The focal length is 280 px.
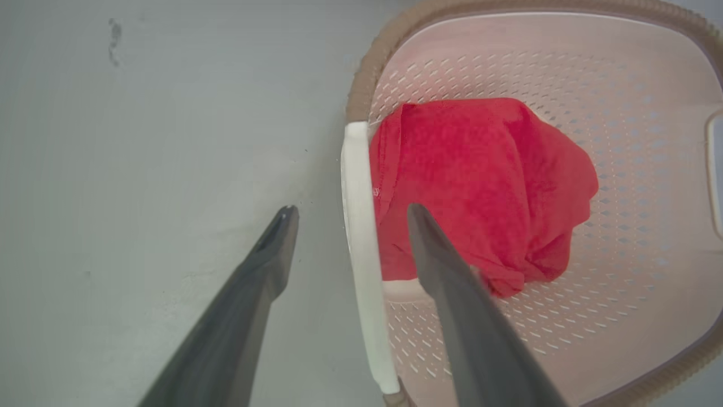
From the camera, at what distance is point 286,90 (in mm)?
213

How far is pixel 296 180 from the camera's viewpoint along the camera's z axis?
21.5 cm

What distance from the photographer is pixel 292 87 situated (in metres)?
0.212

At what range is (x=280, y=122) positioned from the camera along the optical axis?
8.44 inches

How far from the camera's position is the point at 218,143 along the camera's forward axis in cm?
21.0

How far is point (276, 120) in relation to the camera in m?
0.214
